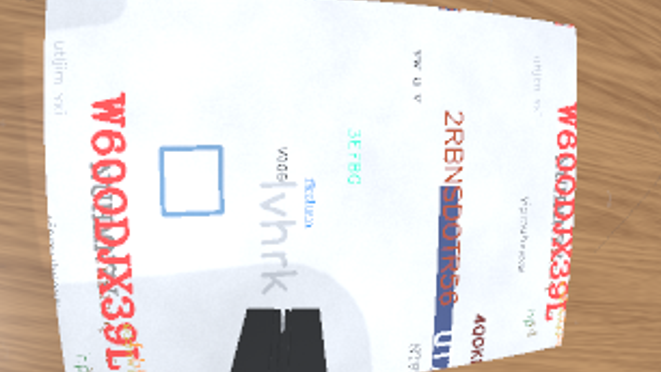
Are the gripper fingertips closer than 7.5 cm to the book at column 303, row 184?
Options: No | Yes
Yes
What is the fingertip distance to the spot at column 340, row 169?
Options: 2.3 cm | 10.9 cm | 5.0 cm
5.0 cm
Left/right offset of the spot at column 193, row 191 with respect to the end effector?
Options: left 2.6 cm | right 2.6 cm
left 2.6 cm
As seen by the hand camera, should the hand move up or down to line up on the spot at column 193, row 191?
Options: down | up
up
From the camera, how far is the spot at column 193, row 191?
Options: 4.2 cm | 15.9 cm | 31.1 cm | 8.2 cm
15.9 cm
